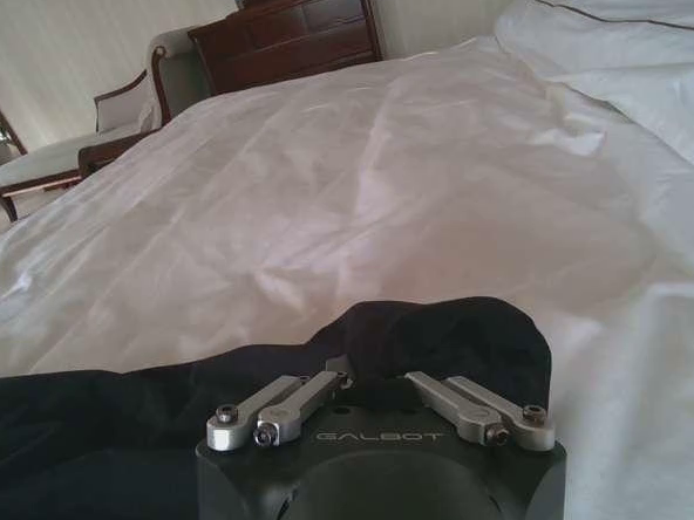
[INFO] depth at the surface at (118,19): 333.8 cm.
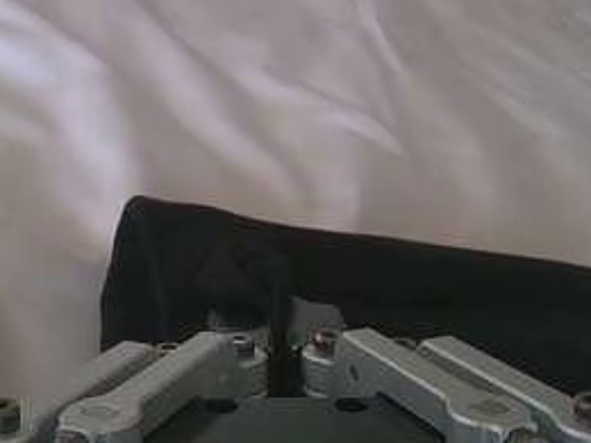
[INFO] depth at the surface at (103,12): 46.8 cm.
